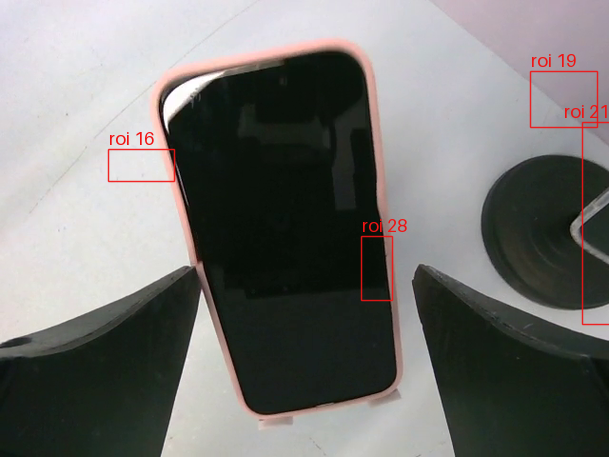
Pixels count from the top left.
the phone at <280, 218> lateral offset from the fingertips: Left by 0.4 in.
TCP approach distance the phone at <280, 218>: 0.5 in.
